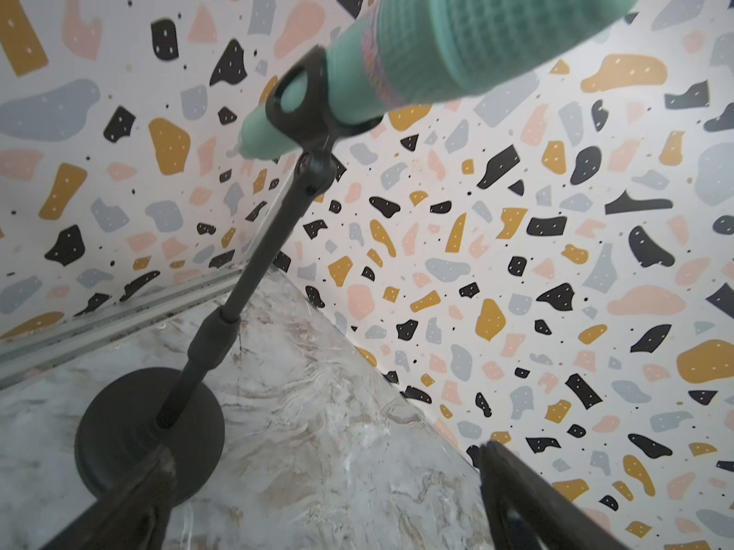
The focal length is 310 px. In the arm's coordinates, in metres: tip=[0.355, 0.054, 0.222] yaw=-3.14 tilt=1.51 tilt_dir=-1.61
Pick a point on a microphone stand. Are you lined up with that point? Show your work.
Microphone stand: pixel (224, 310)
Going straight down, the gripper lands: below the picture
Gap right in the picture ≈ -0.042 m
Gap up in the picture ≈ 0.104 m
Picture right, in the arm's axes = (cos(yaw), sin(yaw)) = (cos(-3.14), sin(-3.14)) = (-1.000, -0.002)
Picture up, in the arm's axes = (-sin(yaw), cos(yaw)) = (0.002, -1.000)
Move = gap right × picture right + gap up × picture up = -0.042 × (-1.000, -0.002) + 0.104 × (0.002, -1.000) = (0.042, -0.104) m
Target = tip + move = (0.355, 0.054) + (0.042, -0.104) = (0.397, -0.050) m
Length of the move = √(0.042² + (-0.104)²) = 0.112 m
Lined up (within 0.02 m)? 0.112 ≥ 0.02, so no
